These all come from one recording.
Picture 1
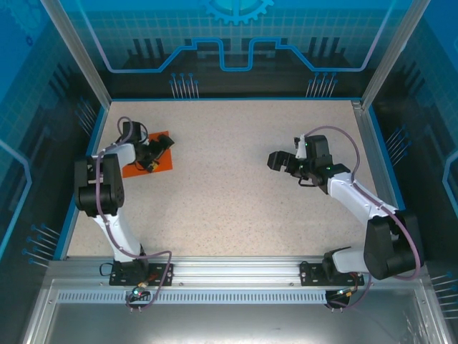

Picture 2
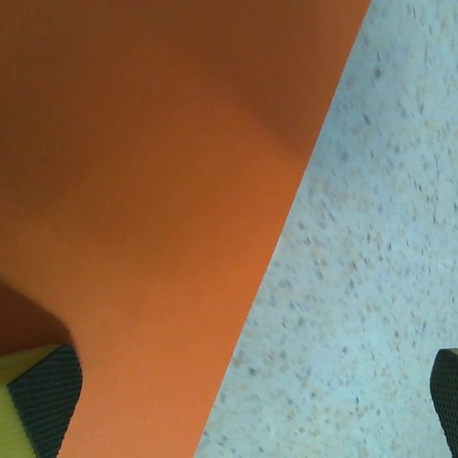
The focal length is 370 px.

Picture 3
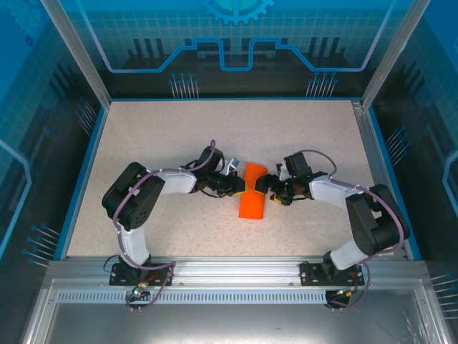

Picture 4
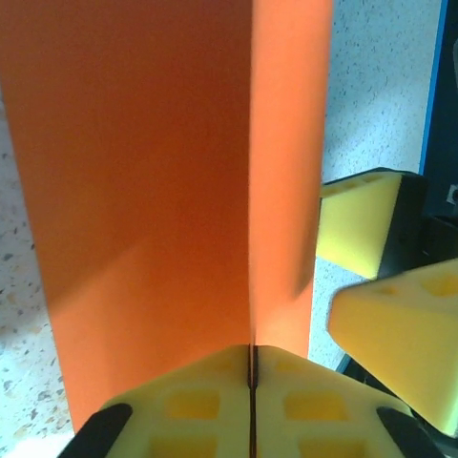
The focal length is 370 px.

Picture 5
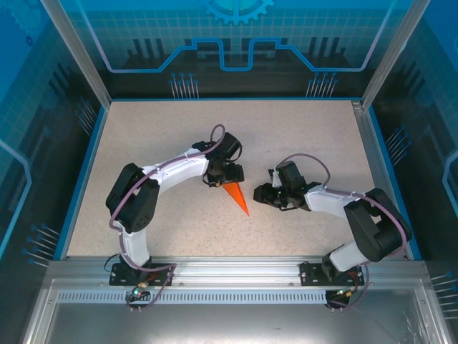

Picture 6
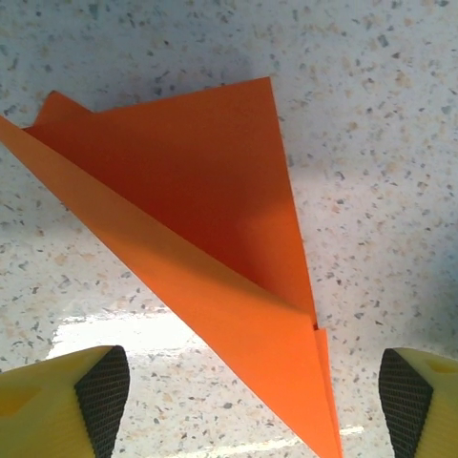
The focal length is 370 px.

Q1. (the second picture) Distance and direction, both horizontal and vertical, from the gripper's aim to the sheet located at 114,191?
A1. left by 3.3 centimeters; up by 4.0 centimeters

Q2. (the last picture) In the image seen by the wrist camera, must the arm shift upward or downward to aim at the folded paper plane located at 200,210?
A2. up

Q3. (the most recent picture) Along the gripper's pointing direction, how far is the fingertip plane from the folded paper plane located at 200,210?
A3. ~5.1 centimeters

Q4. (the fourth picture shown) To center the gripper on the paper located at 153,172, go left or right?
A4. left

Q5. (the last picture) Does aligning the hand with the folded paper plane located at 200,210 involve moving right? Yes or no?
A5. no

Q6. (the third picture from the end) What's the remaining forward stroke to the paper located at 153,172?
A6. ~0.6 centimeters

